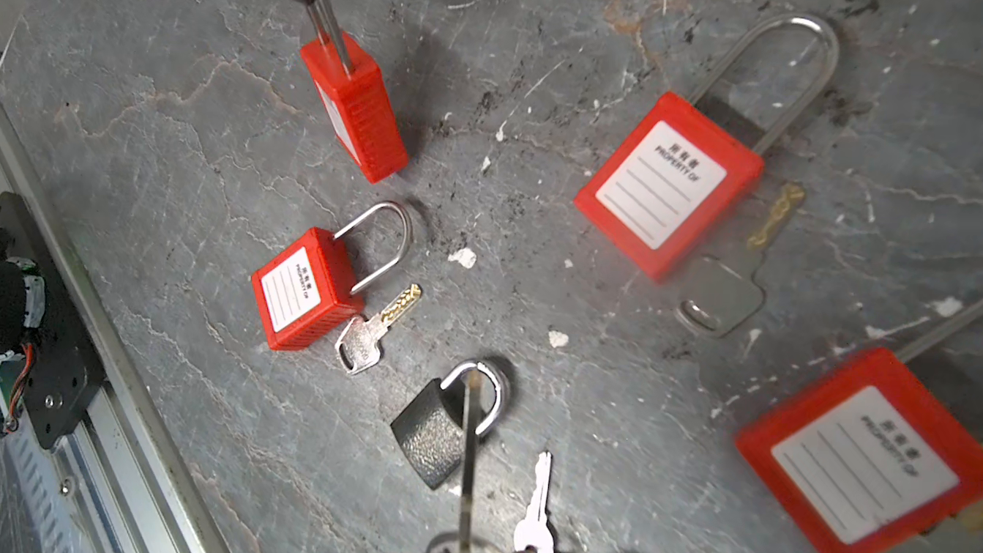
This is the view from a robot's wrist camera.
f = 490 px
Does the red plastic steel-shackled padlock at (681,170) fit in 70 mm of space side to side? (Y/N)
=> Y.
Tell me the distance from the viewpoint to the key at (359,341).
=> 231 mm.
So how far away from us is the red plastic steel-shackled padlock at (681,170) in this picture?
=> I'd say 156 mm.
